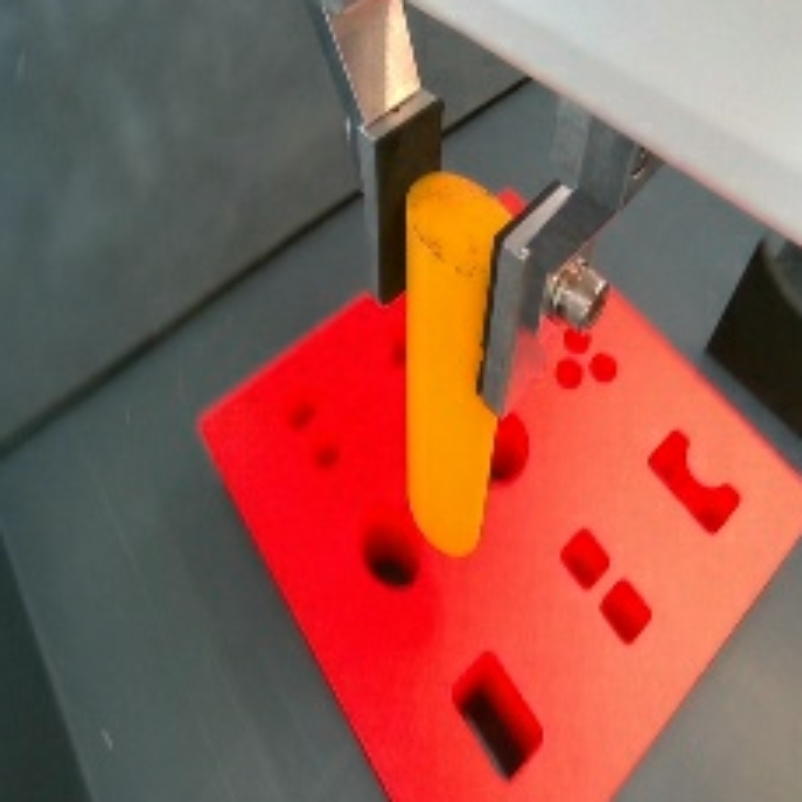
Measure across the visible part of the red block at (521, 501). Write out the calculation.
Actual span ≈ 22.7 cm
Edges: (333, 690), (672, 351)
Apparent span = √((672 − 333)² + (690 − 351)²) = 479 px
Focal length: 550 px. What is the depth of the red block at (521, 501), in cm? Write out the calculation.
Depth = focal length × actual span / apparent span = 550 × 22.7 / 479 = 26.1 cm
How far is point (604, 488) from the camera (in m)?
0.274
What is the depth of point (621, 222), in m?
0.427
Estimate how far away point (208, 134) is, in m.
0.379
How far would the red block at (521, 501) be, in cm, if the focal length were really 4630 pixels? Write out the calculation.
Depth = focal length × actual span / apparent span = 4630 × 22.7 / 479 = 219.4 cm
